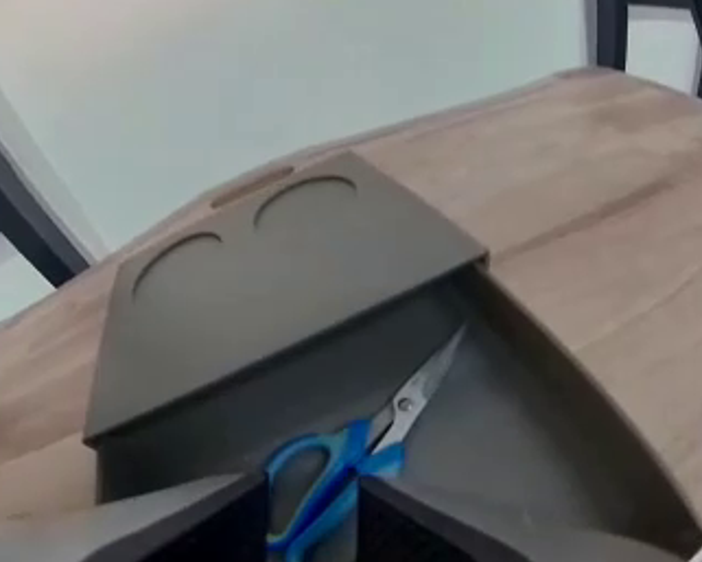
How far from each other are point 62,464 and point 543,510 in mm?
323

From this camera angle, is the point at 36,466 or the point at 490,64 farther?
the point at 490,64

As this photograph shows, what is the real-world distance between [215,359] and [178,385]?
24 mm

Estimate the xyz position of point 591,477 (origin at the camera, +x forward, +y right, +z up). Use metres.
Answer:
(0.116, 0.110, -0.083)

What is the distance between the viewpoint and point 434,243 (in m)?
0.183

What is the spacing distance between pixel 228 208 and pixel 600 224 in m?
0.306

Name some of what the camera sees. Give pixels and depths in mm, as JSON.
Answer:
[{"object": "open grey box", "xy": [582, 429], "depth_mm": 127}, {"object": "scissors", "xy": [326, 501], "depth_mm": 131}]

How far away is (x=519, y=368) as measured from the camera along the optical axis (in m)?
0.161

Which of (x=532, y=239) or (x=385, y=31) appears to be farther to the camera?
(x=385, y=31)

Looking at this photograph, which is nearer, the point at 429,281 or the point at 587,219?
the point at 429,281

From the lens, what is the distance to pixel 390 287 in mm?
166

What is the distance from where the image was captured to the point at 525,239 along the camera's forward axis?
0.786 ft

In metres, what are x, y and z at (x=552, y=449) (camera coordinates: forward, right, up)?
(0.131, 0.095, -0.075)

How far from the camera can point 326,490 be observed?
13.3cm

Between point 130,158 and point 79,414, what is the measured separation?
663mm

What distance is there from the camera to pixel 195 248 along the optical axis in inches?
9.70

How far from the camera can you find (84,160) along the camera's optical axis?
61.1cm

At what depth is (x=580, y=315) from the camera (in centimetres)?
18.3
